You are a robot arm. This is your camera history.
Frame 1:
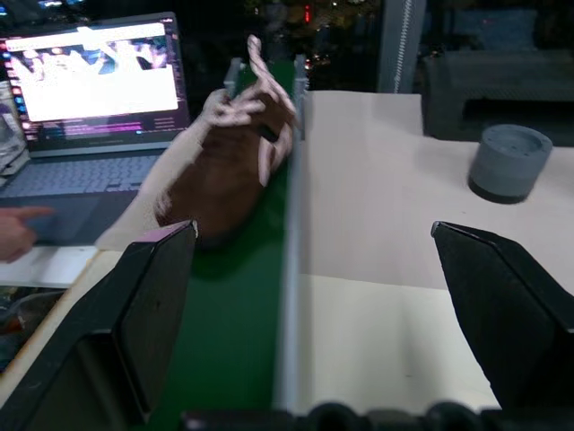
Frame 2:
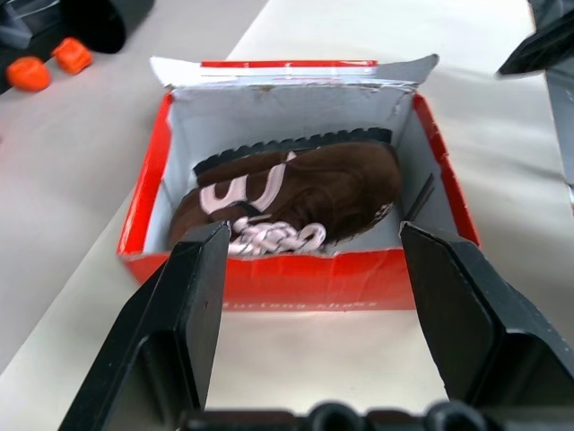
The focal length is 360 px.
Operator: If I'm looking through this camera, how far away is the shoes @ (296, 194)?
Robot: 226 millimetres.
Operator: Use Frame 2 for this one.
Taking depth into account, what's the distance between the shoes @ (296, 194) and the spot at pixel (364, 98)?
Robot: ~85 millimetres
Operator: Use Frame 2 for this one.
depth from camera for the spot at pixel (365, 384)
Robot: Approximately 213 millimetres.
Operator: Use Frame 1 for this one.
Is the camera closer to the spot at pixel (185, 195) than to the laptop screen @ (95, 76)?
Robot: yep
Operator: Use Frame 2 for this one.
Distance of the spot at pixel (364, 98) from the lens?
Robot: Estimated at 245 millimetres.
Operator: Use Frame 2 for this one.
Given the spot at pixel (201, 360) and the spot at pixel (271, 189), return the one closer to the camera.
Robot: Looks like the spot at pixel (201, 360).
